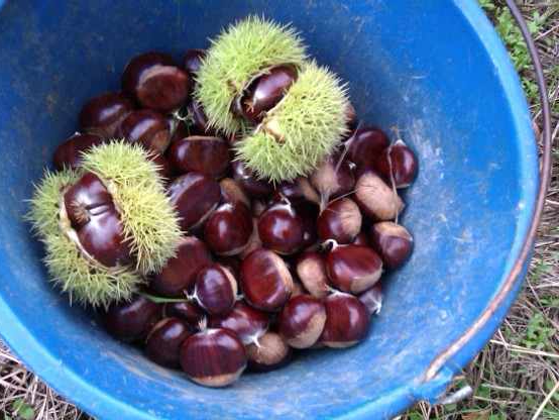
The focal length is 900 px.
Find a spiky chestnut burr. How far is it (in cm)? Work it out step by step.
Pixel: (134, 220)
Opposite edges: (72, 301), (140, 149)
Size in pixels = sqrt((140 - 72)^2 + (301 - 149)^2) = 167 px
Actual size: about 8.0 cm
Depth = focal length * actual size / size in pixels = 900 * 8.0 / 167 = 43.1 cm
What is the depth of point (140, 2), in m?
0.502
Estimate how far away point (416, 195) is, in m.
0.504
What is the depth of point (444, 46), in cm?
46.5
